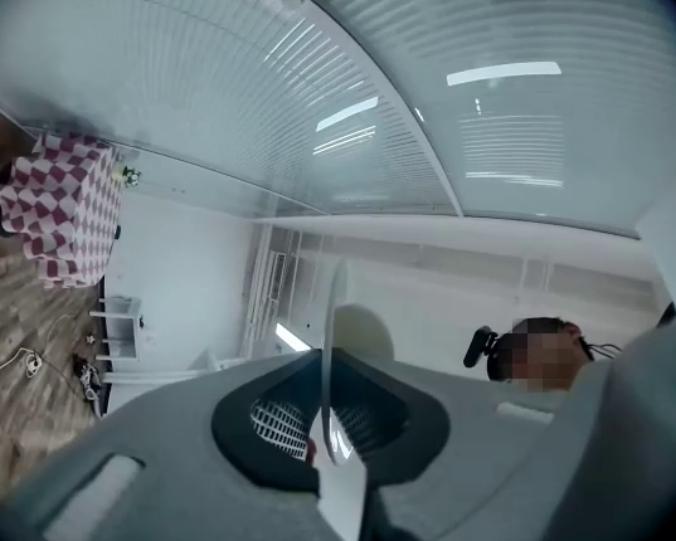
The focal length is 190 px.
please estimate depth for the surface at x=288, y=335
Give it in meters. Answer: 2.73m.
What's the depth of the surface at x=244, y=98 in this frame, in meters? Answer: 0.40m.
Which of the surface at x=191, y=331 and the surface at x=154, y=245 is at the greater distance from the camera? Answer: The surface at x=191, y=331.
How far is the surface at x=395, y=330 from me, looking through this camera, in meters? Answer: 2.37m.
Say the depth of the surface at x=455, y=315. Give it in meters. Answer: 1.94m.
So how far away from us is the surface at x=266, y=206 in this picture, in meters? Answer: 1.91m.
